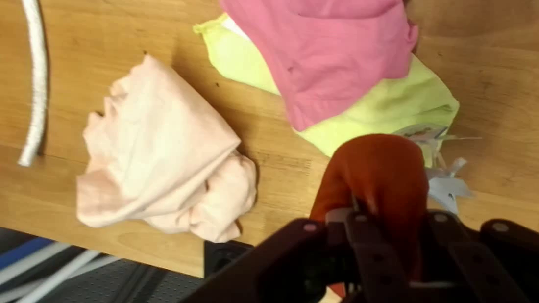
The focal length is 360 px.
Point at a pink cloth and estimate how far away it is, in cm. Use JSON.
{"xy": [168, 175], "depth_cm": 36.0}
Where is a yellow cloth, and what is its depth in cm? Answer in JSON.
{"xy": [408, 101], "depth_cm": 34.5}
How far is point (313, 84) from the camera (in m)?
0.335
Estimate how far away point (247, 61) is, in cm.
40.2
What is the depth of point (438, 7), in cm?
34.3
